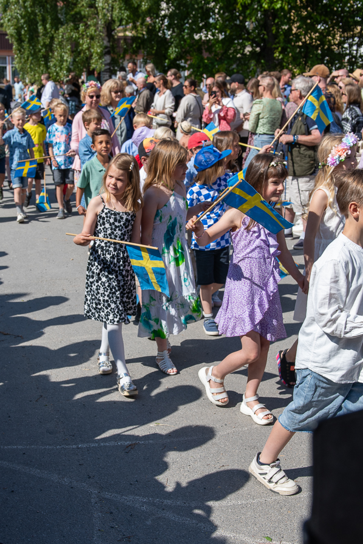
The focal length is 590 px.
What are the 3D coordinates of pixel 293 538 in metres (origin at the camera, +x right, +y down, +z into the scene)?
(0.57, 1.35, 2.98)

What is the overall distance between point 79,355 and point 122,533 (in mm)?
2454

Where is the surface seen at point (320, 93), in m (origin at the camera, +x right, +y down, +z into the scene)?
(1.51, -1.94, 6.63)

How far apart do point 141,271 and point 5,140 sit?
7.71 meters

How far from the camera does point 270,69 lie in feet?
77.1

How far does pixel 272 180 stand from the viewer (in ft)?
13.3

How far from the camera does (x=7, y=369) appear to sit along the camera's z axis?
4.94 m

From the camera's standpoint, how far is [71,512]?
3112 millimetres

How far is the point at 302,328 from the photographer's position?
3.12m

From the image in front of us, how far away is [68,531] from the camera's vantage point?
2956 millimetres

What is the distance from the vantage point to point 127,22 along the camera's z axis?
23745 mm

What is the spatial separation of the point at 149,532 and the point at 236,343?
288 centimetres

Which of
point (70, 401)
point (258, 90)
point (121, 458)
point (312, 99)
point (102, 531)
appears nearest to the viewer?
point (102, 531)

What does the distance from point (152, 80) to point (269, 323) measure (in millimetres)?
10901

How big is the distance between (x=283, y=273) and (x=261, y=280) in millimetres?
745

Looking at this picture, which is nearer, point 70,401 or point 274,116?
point 70,401

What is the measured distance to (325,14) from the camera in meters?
22.5

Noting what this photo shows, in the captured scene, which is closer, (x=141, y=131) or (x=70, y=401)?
(x=70, y=401)

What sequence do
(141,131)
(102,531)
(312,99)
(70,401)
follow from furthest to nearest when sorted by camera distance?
1. (141,131)
2. (312,99)
3. (70,401)
4. (102,531)

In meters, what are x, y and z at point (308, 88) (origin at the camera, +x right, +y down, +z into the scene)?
(1.78, -2.56, 8.51)

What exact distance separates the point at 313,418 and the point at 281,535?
0.62m

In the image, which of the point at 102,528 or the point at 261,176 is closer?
the point at 102,528

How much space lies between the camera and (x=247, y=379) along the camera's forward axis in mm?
4792
